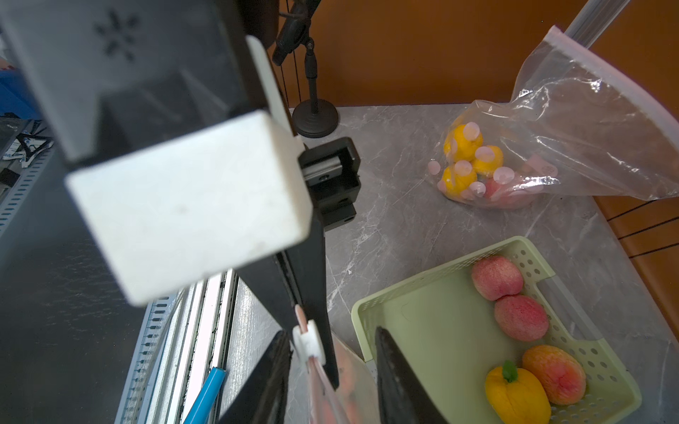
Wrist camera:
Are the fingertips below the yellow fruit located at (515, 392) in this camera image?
no

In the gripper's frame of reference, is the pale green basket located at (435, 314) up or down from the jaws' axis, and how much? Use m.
down by 0.233 m

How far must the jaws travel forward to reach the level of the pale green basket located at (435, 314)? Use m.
about 0.215 m

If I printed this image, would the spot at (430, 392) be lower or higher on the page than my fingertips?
lower

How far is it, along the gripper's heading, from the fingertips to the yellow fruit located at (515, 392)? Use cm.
about 11.1 cm

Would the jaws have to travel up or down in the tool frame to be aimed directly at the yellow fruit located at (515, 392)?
down

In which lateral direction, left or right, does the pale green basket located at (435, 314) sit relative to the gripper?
right

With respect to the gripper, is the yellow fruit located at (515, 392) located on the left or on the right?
right

